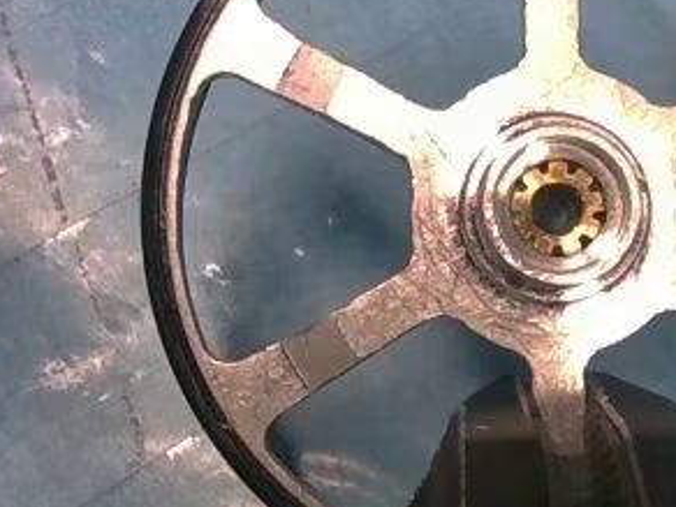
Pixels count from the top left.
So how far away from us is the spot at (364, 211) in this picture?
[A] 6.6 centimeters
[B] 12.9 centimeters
[B] 12.9 centimeters
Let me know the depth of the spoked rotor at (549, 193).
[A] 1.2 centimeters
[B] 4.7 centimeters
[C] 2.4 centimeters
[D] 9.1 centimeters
[D] 9.1 centimeters
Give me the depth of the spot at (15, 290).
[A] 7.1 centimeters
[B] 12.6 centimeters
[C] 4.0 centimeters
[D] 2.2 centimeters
[B] 12.6 centimeters
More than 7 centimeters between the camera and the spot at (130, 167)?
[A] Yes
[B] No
[A] Yes
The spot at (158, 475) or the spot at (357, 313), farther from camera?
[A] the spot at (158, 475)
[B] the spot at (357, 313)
[A] the spot at (158, 475)
